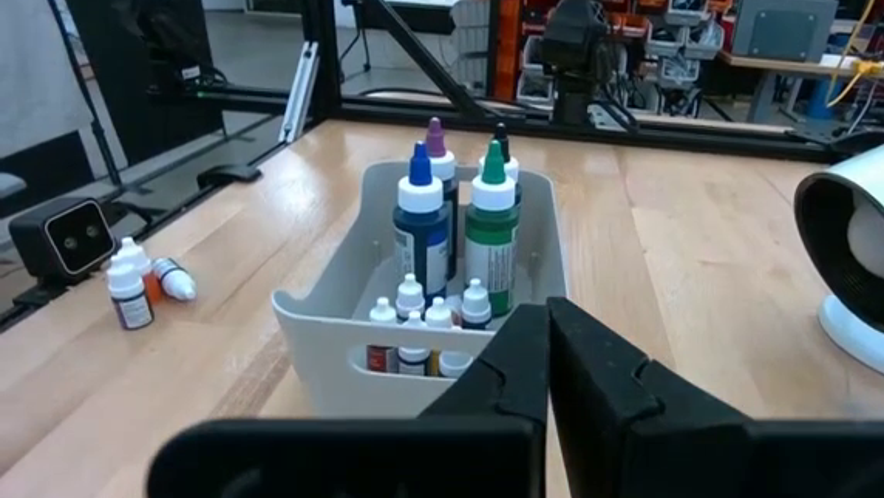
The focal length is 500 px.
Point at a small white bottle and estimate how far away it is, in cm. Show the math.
Location: (125, 283)
Edges: (116, 257), (139, 327)
Size in the image = sqrt((139 - 116)^2 + (327 - 257)^2) = 74 px
Actual size ≈ 4.7 cm
Distance from the camera = focal length * actual size / size in the image = 500 * 4.7 / 74 = 31.8 cm
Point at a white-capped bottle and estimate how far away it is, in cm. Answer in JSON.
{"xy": [382, 356], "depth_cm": 23.5}
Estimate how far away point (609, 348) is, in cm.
7.9
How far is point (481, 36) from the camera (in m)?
2.523
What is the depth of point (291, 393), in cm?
28.0
